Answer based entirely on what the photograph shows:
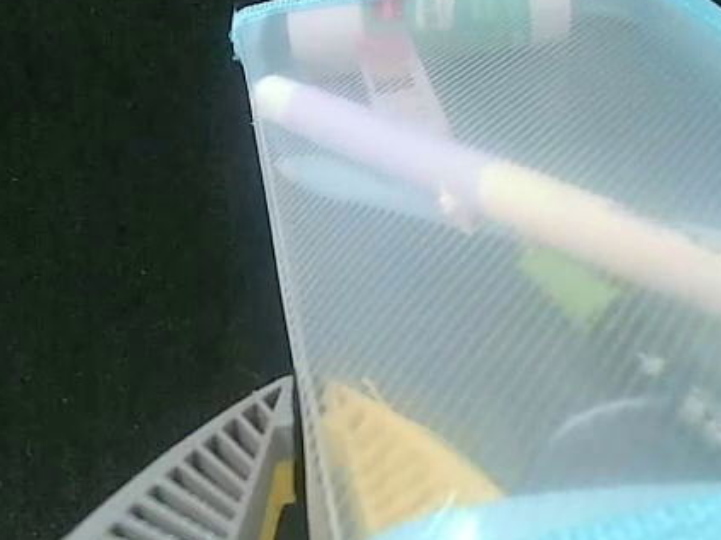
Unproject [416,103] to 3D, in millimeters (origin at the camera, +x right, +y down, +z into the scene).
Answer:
(15, -46, 213)

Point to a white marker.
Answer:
(590, 237)

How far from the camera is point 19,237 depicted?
22.5 cm

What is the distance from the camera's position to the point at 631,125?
20.3 cm

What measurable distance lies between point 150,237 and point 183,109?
0.04 m

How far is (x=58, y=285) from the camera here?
225mm

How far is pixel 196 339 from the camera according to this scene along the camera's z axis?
226mm

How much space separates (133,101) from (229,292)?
60mm

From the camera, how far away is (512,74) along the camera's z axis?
21.5 cm

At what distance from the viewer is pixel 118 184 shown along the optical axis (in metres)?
0.22

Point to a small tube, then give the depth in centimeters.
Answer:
(420, 12), 21.5 centimeters

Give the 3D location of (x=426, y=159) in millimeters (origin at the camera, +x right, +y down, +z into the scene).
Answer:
(18, -29, 206)

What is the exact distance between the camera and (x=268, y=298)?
22.5 cm

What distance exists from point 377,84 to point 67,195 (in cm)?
9.3

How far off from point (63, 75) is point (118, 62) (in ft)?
0.05

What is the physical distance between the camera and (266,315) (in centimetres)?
22.6
